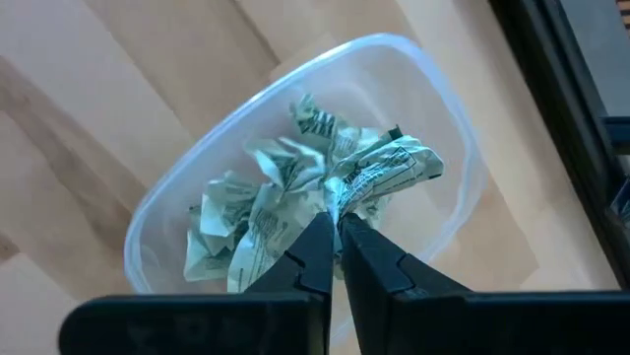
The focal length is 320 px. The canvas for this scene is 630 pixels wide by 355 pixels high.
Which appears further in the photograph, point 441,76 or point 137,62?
point 441,76

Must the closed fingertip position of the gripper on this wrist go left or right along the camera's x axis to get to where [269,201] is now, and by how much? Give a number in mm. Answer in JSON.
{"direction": "left", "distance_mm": 29}

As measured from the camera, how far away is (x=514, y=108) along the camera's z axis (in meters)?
0.201

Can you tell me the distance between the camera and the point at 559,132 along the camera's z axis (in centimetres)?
20.7

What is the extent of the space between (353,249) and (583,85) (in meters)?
0.203

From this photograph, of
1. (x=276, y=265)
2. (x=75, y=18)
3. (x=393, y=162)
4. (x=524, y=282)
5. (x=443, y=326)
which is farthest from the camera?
(x=524, y=282)

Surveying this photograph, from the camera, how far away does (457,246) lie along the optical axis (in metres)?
0.198

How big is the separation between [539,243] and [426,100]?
0.130m

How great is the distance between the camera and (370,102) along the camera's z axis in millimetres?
174

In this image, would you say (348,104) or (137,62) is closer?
(137,62)

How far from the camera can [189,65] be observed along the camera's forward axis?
15.0cm

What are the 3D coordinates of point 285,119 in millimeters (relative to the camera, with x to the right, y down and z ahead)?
(-13, -28, 160)

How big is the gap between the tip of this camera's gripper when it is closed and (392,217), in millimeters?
78

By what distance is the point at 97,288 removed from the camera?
14.9 centimetres

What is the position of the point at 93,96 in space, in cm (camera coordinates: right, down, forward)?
(-9.7, -3.5, 14.1)

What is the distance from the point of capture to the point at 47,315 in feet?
0.475

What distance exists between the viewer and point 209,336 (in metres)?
0.035

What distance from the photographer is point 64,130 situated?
139 mm

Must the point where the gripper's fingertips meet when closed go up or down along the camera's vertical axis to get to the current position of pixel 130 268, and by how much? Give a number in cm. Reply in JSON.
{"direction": "down", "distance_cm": 2.5}

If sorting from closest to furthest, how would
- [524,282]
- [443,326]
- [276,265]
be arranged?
[443,326]
[276,265]
[524,282]

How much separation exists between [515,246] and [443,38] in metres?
0.141

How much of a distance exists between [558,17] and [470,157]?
93mm

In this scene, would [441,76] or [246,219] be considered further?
[441,76]

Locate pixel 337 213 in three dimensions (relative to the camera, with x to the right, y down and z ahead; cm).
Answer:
(0.8, 1.2, 10.3)

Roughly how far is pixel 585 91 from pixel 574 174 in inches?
2.16

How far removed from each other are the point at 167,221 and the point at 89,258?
38 millimetres

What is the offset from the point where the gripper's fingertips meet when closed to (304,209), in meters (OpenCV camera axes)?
(-0.014, -0.004, 0.028)
